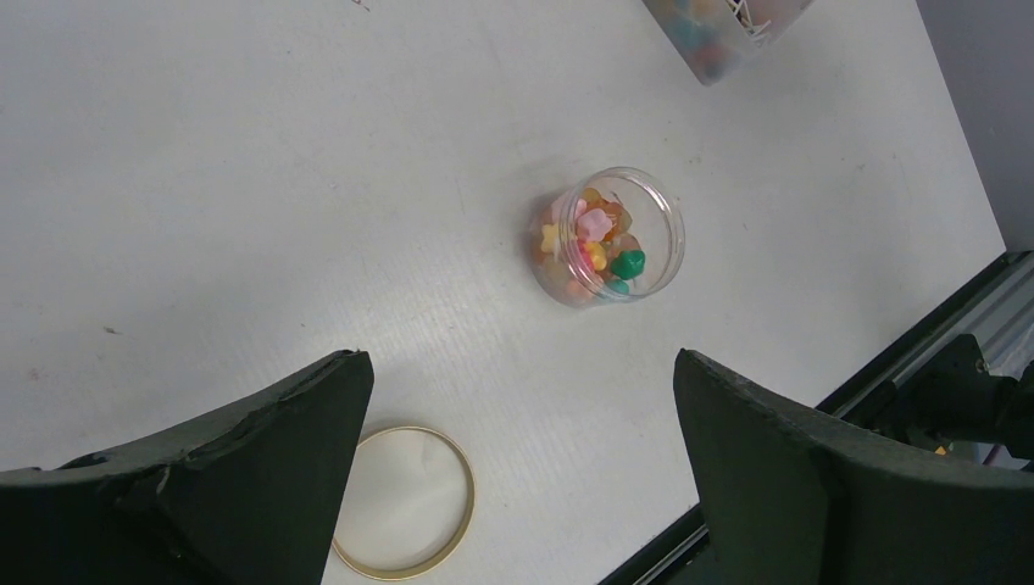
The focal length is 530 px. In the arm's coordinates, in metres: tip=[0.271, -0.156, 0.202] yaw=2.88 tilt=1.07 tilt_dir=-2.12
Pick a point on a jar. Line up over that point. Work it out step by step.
Jar: pixel (607, 238)
Going straight down, the gripper lands at: (384, 364)
Error right in the picture ≈ 0.127 m
Error up in the picture ≈ 0.079 m
Picture right, in the arm's axes = (cos(yaw), sin(yaw)) = (cos(2.88), sin(2.88)) = (-0.966, 0.259)
Picture up, in the arm's axes = (-sin(yaw), cos(yaw)) = (-0.259, -0.966)
Move = error right · picture right + error up · picture up = 0.127 · (-0.966, 0.259) + 0.079 · (-0.259, -0.966) = (-0.143, -0.043) m
Target = tip + move = (0.271, -0.156) + (-0.143, -0.043) = (0.128, -0.199) m
Length of the move = √((-0.143)² + (-0.043)²) = 0.149 m
Lined up before the move (within 0.02 m)? 0.149 ≥ 0.02, so no
